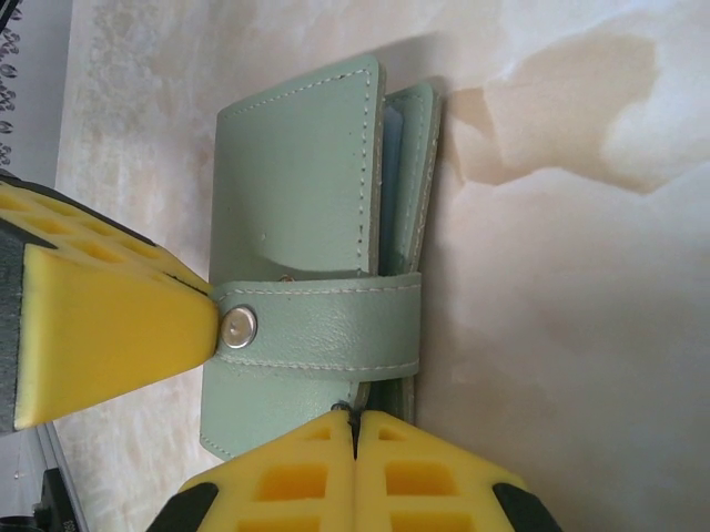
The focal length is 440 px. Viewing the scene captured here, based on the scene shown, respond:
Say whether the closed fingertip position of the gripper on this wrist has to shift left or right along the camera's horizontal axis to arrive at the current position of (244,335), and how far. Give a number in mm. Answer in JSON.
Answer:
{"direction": "left", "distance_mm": 26}

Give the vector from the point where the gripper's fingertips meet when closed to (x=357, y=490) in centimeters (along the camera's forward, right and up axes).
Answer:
(-3.1, 0.0, 0.4)

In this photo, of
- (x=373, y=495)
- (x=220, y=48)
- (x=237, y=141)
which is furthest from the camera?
(x=220, y=48)

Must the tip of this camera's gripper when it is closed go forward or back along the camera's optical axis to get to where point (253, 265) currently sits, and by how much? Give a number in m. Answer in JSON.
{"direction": "forward", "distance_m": 0.026}

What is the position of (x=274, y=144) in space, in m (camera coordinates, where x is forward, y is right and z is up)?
(0.113, -0.021, 0.033)

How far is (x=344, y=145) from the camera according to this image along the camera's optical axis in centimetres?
9.6

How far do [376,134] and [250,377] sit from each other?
7.1 centimetres

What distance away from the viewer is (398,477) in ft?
0.233

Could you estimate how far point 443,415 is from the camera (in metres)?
0.095

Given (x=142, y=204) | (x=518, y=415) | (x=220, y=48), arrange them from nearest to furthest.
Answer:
(x=518, y=415) < (x=220, y=48) < (x=142, y=204)

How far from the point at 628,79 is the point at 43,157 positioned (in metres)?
0.585

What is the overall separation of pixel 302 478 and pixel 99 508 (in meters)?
0.294

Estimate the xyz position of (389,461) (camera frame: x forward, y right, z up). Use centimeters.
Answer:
(7.0, 0.6, -3.1)

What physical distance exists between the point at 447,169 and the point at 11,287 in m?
0.088

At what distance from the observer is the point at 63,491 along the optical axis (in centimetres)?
34.6

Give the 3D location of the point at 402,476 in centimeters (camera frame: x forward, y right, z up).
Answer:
(7.1, 0.8, -3.4)

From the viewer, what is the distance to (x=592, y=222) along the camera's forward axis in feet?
0.244

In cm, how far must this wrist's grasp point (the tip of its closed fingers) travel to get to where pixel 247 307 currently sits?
3.8

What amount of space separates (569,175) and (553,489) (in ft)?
0.184

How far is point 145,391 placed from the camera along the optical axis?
0.753 feet

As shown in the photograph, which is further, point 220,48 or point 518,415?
point 220,48

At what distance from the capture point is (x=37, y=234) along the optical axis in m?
0.084

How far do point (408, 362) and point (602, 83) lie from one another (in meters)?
0.063

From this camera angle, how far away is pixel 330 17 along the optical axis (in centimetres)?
12.9

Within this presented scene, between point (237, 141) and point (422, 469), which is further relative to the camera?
point (237, 141)

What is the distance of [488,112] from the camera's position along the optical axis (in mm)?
90

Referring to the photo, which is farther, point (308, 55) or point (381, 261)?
point (308, 55)
